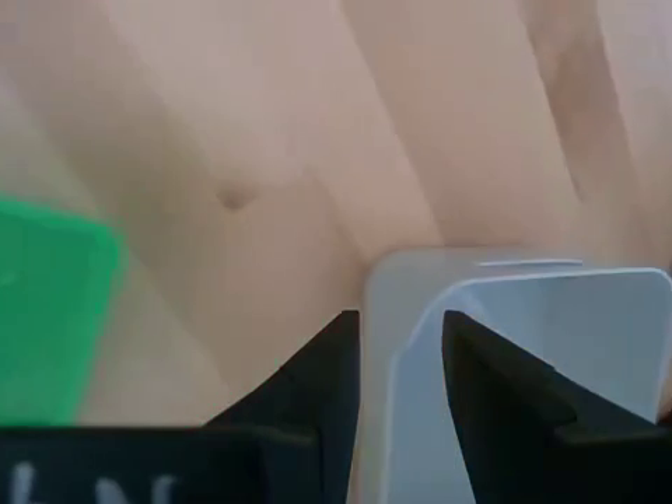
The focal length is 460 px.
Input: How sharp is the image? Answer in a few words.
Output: Soft and somewhat blurry.
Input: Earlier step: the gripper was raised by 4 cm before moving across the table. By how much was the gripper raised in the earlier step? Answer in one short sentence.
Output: The gripper was raised by 4 cm.
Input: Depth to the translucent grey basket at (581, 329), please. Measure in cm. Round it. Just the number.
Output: 24
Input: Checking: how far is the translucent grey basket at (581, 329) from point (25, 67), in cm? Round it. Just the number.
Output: 29
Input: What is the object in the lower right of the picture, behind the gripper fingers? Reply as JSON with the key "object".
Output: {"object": "pale grey plastic container"}
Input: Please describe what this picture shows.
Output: A black two-fingered gripper is over a light wooden surface, with a pale plastic container at the lower right and a bright green object at the left edge.
